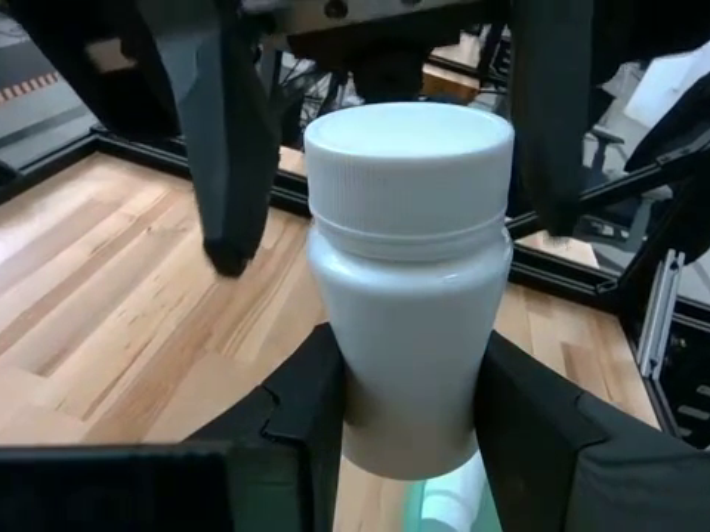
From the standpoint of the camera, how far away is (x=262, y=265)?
541 mm

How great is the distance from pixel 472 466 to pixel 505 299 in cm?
29.8

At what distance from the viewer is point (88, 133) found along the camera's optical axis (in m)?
0.65

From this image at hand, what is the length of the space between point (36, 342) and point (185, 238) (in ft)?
0.63

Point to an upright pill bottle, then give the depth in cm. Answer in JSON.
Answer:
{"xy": [408, 266], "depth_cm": 7.5}

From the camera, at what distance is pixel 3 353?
377 mm

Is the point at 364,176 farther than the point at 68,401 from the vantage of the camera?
No

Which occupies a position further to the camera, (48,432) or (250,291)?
(250,291)

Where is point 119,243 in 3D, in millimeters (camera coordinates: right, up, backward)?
(-250, 24, -513)

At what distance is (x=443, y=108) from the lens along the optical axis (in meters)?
0.09

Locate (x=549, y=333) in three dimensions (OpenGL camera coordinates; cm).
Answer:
(23.3, -8.1, -56.6)

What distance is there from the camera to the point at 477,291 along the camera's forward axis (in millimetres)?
77

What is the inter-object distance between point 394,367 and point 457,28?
0.348 feet

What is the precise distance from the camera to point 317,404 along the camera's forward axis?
0.07m

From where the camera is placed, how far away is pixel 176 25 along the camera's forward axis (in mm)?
109

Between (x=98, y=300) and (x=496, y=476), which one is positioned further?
(x=98, y=300)

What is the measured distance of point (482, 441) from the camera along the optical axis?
92 millimetres

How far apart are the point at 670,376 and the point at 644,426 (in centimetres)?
72.5
